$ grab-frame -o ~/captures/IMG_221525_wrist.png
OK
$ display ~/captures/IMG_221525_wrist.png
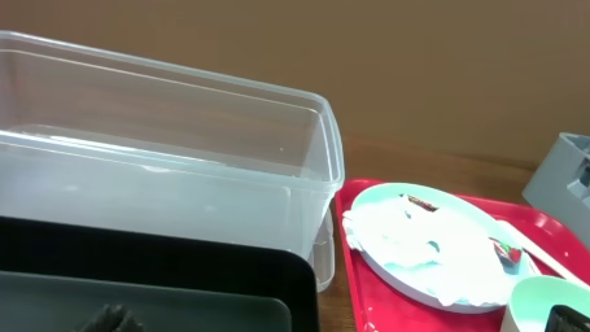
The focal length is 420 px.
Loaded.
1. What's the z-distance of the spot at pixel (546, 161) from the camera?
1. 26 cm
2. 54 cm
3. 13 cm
2.
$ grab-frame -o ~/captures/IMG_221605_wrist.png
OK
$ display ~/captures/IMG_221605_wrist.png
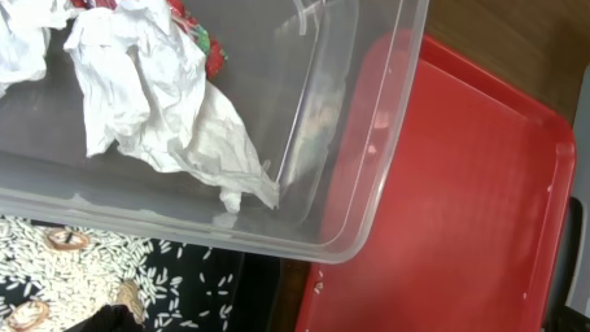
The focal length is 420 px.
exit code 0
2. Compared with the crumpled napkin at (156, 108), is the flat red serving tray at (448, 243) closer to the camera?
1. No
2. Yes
1.
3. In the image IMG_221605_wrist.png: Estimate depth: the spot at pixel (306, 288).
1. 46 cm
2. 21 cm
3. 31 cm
3.
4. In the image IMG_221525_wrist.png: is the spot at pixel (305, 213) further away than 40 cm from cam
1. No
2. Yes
1.
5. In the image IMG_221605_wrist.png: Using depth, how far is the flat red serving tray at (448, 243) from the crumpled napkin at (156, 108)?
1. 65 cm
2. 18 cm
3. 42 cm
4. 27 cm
4.
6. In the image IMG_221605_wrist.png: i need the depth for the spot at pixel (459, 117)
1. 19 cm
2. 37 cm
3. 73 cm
2.
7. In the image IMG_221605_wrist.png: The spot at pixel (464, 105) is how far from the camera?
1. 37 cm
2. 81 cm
1.
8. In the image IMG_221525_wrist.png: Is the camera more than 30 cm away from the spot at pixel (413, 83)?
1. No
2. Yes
2.
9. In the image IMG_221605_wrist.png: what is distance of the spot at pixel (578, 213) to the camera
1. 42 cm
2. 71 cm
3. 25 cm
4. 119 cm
1.
